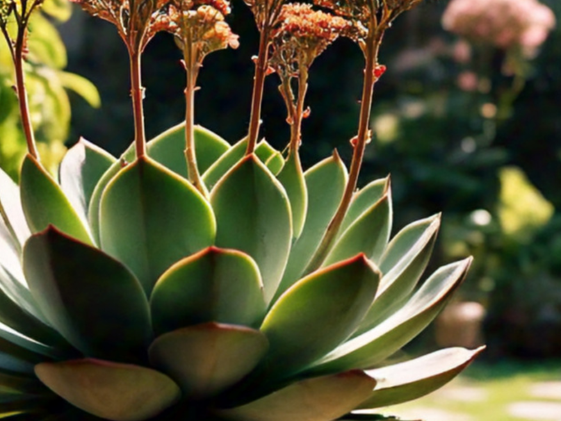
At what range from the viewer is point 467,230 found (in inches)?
245

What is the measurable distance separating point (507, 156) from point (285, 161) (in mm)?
5995

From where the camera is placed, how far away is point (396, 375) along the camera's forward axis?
1143 millimetres

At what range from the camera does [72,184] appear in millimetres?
1309

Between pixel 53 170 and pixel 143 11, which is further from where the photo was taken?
pixel 53 170

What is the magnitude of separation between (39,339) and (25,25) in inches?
12.7

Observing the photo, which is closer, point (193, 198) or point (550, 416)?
point (193, 198)

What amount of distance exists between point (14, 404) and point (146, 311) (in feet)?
0.64

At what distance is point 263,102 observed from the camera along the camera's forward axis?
19.8 feet

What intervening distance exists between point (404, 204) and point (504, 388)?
2252 mm

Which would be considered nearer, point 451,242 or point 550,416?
point 550,416

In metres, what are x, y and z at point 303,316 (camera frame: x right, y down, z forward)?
(0.02, 0.10, 1.06)

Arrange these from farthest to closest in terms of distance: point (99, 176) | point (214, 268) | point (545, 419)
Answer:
point (545, 419) > point (99, 176) > point (214, 268)

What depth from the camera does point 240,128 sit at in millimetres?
7291

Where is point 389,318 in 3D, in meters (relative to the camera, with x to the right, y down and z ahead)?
(0.11, 0.11, 1.20)

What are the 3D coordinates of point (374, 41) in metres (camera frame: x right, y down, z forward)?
(0.09, -0.17, 1.14)

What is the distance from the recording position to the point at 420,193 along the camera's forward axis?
21.7 ft

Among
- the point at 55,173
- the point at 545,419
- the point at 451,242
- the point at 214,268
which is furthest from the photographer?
the point at 451,242

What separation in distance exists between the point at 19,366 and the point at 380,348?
357 mm

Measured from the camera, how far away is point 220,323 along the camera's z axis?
102 cm

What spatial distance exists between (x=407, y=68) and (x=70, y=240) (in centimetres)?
656

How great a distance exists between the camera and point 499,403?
406 cm

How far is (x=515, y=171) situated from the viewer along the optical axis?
7214mm
